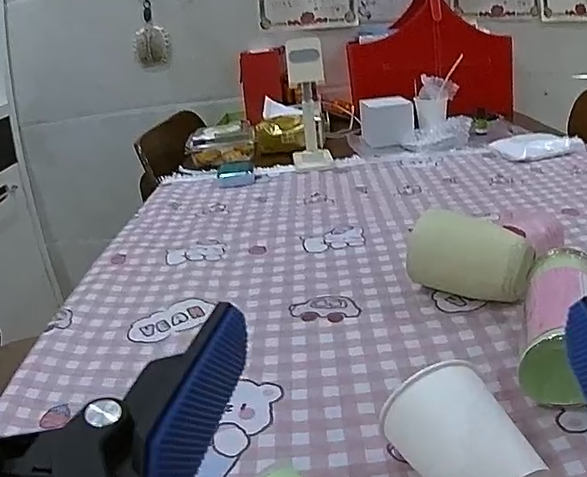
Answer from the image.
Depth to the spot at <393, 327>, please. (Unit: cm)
It's 45.4 cm away.

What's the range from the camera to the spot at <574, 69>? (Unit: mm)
About 1338 mm.

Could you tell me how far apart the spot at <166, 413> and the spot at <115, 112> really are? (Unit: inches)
59.5 in

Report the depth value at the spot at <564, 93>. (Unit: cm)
Looks like 137.1 cm.

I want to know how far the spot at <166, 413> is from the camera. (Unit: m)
0.087 m.

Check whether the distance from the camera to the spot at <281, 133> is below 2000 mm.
Yes

